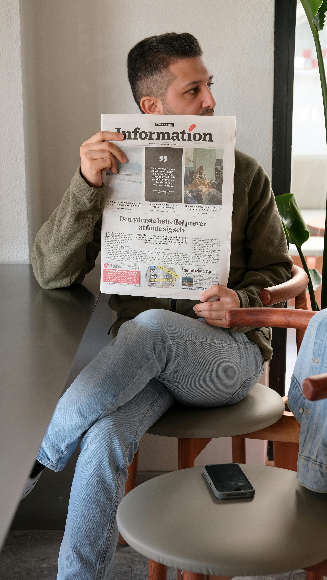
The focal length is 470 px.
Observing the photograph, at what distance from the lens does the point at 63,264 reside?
1132mm

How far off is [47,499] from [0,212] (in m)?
0.94

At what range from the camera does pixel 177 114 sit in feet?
3.68

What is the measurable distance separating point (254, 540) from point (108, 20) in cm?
151

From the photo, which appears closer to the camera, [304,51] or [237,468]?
[237,468]

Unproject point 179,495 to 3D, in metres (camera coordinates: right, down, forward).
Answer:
(0.02, 0.31, 0.71)

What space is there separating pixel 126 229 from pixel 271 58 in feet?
2.92

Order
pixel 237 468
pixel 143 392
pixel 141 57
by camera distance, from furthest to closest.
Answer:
pixel 141 57, pixel 143 392, pixel 237 468

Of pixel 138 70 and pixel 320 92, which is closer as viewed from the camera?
pixel 138 70

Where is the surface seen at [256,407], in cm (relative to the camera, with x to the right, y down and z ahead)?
(20, 26, 104)

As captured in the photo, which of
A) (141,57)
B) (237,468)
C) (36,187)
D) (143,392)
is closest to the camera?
(237,468)

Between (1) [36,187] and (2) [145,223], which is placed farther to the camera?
(1) [36,187]

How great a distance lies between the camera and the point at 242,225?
1211 mm

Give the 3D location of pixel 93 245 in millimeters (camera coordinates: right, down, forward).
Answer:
(-188, -119, 1268)

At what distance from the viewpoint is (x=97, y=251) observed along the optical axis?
1.28m

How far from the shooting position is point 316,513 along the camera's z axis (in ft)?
2.19

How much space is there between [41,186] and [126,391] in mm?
963

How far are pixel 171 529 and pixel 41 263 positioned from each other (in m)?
0.71

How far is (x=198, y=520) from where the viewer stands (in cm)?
65

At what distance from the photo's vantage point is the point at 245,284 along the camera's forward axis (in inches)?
46.1

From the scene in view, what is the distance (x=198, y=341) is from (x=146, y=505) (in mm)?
359

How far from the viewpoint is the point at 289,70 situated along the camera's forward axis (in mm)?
1566

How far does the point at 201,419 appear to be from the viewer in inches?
38.5
